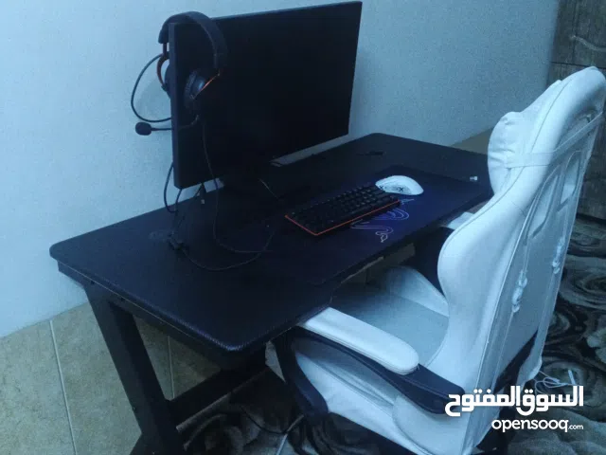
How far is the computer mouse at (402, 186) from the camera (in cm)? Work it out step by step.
Edges: (375, 182), (423, 190)
True size ~ 12.8 cm
Size in pixels = sqrt((423 - 375)**2 + (190 - 182)**2) = 49 px
Focal length ~ 630 px
Depth = focal length * true size / size in pixels = 630 * 12.8 / 49 = 164.6 cm
